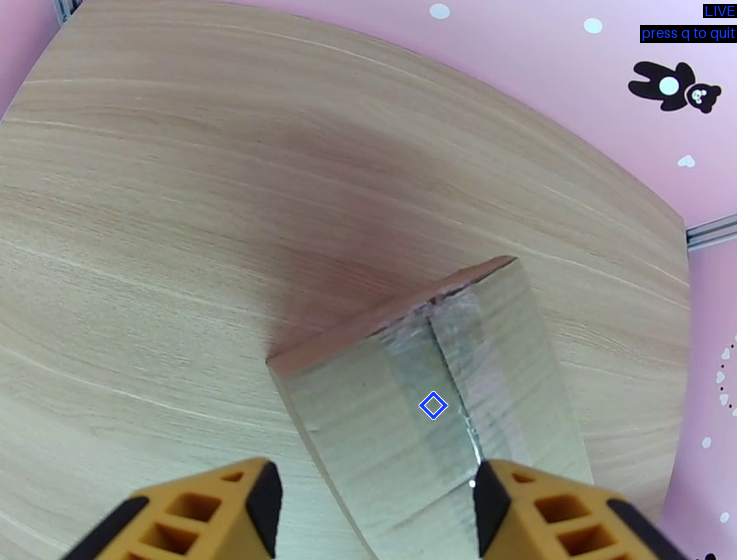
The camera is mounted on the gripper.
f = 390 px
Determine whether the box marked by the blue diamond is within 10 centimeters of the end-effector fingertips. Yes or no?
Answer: Yes.
